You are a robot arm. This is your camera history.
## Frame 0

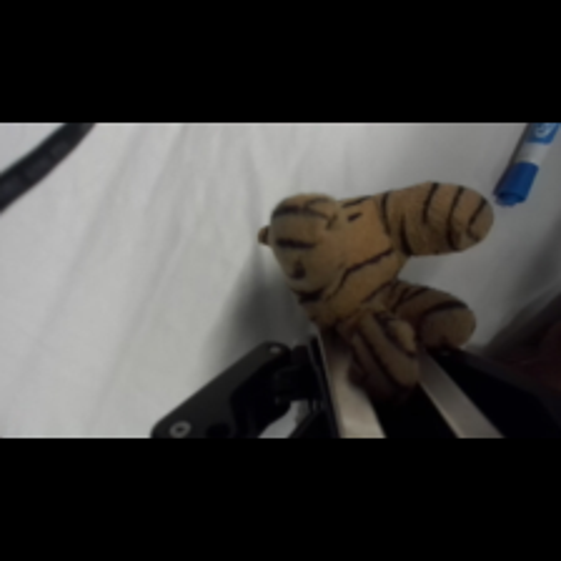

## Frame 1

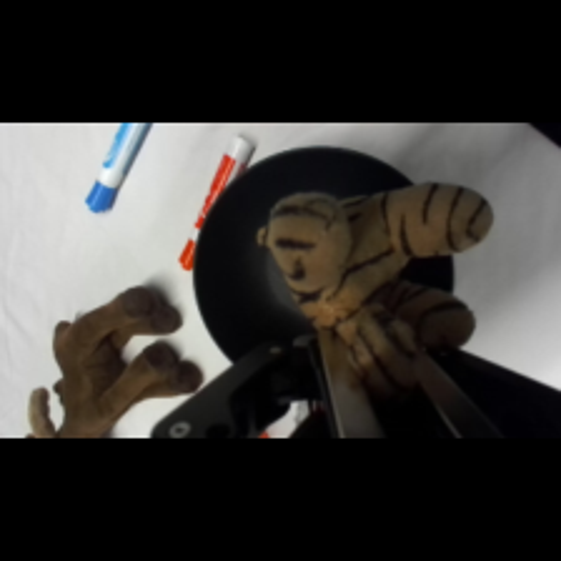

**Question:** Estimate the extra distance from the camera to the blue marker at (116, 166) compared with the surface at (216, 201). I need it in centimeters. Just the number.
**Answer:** 5.9

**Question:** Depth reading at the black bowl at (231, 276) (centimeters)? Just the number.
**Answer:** 24.5

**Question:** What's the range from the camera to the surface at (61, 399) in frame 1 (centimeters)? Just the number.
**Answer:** 31.7

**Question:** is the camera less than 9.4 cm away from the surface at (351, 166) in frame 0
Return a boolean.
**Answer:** False

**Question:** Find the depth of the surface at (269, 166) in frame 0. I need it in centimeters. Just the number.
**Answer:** 23.4

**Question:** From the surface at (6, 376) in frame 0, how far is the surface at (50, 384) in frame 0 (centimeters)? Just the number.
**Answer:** 3.8

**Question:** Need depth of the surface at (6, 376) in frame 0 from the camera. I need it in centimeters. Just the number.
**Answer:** 24.8

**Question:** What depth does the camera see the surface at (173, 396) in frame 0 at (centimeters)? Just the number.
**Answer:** 24.7

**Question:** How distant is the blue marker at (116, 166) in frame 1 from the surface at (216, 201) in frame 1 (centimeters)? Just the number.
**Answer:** 12.5

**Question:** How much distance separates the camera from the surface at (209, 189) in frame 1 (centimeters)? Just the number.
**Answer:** 26.5

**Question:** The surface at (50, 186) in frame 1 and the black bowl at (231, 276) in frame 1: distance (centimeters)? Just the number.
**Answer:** 20.9

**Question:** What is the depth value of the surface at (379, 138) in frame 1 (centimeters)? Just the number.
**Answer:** 23.2

